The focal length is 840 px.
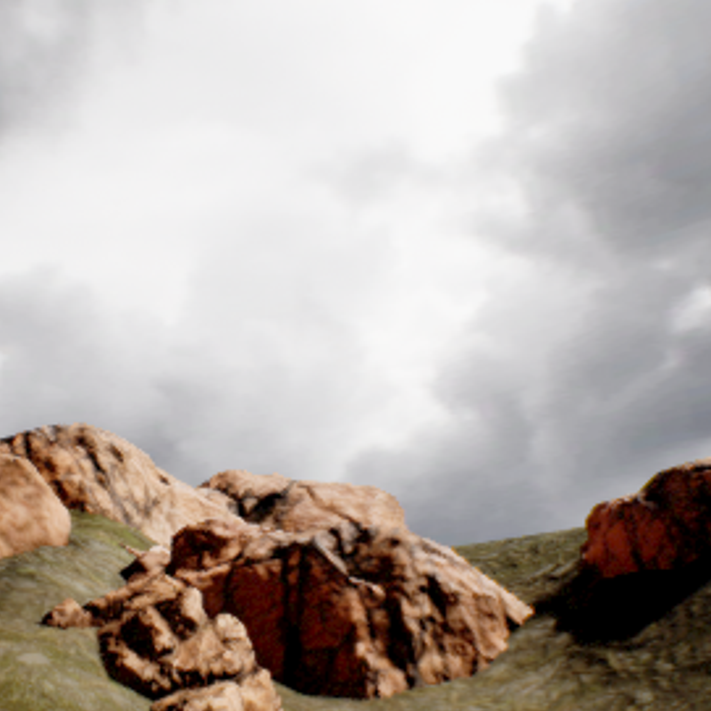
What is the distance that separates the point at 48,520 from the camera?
32588 mm

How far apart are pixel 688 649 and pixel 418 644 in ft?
24.5

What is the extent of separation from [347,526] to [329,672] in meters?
6.33

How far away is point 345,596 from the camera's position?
89.6ft

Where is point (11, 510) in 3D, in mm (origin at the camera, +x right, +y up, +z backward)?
(-13741, -6264, -31196)

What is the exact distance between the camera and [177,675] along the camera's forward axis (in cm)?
2044

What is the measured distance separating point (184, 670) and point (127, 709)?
2223 mm

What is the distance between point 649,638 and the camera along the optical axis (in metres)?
25.6

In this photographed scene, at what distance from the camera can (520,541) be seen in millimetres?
45275

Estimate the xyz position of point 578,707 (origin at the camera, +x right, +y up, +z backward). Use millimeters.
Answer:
(5569, -9271, -22729)

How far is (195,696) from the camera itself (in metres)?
19.1

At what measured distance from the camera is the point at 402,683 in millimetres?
25804

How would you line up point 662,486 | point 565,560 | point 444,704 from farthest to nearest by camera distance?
point 565,560 → point 662,486 → point 444,704

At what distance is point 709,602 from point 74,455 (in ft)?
138

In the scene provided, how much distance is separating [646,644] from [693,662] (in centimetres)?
211

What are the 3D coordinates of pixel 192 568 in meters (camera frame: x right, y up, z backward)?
(-6.10, -7.95, -29.92)

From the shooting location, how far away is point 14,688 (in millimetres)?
17252

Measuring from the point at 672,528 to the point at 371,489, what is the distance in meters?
39.8

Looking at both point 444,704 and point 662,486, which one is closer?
point 444,704

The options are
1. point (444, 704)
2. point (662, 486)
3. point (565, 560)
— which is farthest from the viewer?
point (565, 560)

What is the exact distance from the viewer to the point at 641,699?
22362mm

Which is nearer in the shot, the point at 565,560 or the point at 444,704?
the point at 444,704
